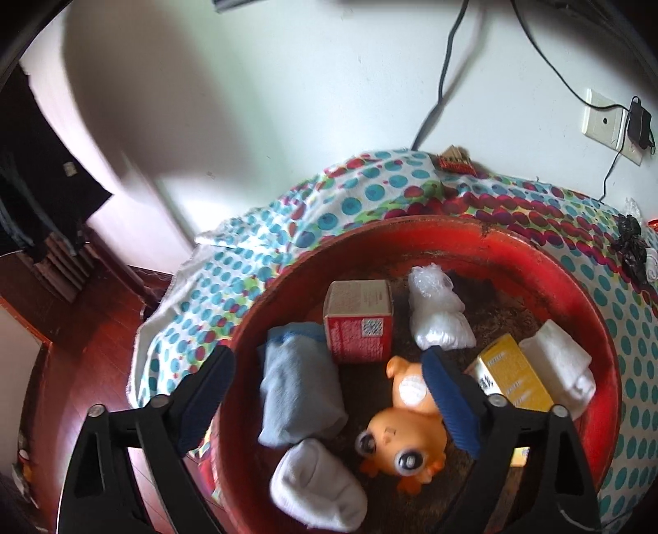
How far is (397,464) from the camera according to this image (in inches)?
4.11

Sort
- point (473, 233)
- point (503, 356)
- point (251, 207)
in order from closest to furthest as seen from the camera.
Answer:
point (503, 356) < point (473, 233) < point (251, 207)

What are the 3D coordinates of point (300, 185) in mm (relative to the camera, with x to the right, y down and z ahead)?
(-50, -173, 443)

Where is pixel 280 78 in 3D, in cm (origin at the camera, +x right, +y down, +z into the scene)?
(-7.6, -32.1, 30.6)

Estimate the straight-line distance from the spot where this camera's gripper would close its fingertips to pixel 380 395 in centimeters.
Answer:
7.7

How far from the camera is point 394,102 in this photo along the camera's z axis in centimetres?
29.7

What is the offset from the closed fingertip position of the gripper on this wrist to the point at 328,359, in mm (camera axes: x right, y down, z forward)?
(1, 22, 44)

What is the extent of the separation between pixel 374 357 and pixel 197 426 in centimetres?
12.8

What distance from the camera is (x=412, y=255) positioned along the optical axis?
245 millimetres

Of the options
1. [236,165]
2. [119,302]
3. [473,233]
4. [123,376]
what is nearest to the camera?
[473,233]

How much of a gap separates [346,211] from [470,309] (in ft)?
0.59

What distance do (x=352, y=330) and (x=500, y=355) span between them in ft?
0.32

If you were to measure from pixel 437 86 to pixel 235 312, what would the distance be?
0.45 meters

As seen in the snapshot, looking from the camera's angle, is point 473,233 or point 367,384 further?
point 473,233

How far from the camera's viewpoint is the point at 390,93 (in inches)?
11.38

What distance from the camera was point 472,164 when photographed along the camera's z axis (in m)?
0.33

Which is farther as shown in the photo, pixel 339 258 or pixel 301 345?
pixel 339 258

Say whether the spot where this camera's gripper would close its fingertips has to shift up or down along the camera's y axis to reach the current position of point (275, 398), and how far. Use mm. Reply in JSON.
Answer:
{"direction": "down", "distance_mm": 39}

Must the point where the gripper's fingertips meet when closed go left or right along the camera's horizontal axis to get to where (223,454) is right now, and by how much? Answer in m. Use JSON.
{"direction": "left", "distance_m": 0.068}

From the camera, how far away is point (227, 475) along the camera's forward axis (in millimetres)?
115

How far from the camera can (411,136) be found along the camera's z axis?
33.4 centimetres

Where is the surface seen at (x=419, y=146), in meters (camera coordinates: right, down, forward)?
(0.146, -0.210, 0.344)

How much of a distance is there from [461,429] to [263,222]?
504 millimetres

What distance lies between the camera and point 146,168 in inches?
21.35

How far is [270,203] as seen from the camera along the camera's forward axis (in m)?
0.52

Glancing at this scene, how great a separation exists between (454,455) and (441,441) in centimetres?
4.4

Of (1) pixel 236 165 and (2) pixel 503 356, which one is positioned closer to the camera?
(2) pixel 503 356
